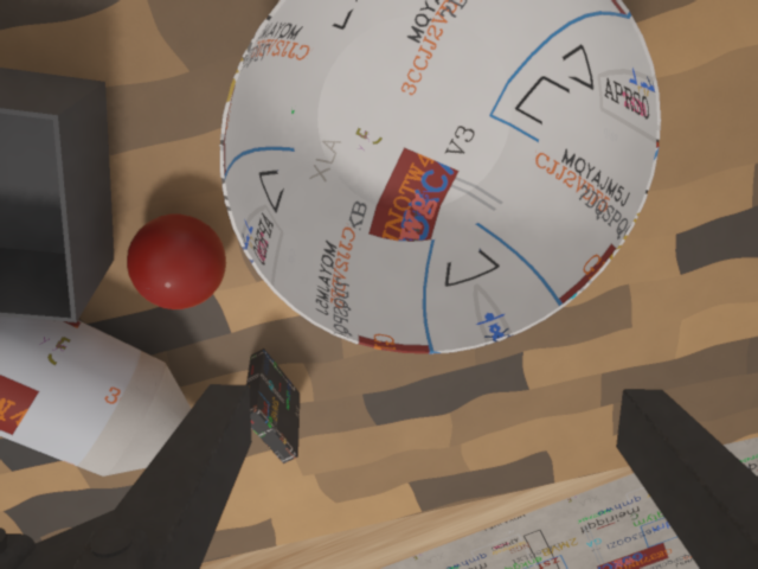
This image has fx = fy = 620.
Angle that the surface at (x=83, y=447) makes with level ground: 0 deg
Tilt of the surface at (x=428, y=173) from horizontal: 0 deg
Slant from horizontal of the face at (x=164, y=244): 47 deg
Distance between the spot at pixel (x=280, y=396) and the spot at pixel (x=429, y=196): 128 mm
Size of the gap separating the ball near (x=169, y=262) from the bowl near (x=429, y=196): 36 mm
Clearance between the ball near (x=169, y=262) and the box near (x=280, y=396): 50 mm
